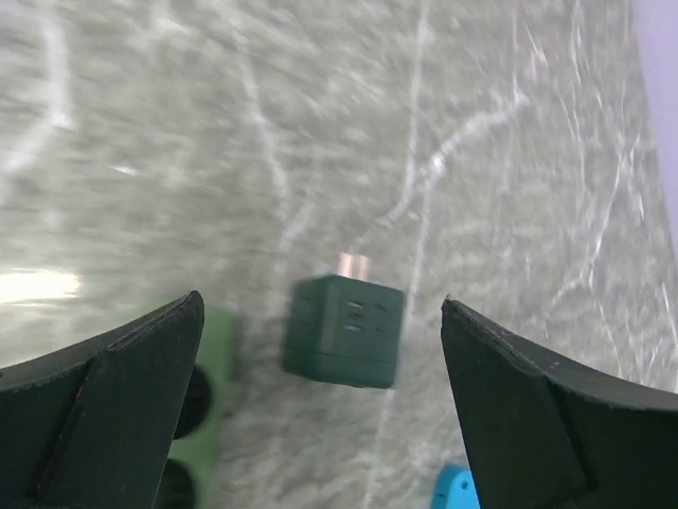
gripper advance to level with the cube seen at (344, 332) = 29 millimeters
